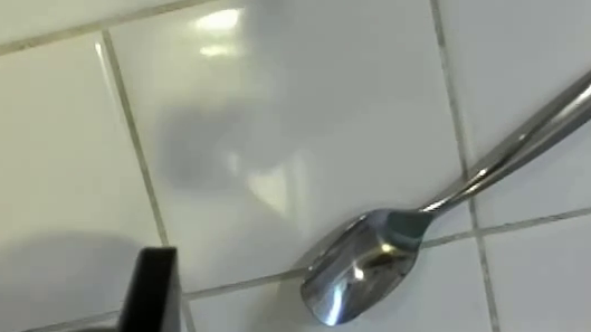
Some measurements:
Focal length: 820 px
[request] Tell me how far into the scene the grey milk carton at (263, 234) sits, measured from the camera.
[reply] The camera can't see the grey milk carton from here.
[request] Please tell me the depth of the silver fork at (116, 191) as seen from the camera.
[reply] There isn't a silver fork in this view.
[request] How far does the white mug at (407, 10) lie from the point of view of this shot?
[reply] I can't tell, because I don't see any white mug.
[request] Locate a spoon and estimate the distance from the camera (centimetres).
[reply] (518, 149), 29.5 centimetres
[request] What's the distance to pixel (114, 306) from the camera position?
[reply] 31.1 centimetres
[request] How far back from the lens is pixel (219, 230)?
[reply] 30.3 centimetres
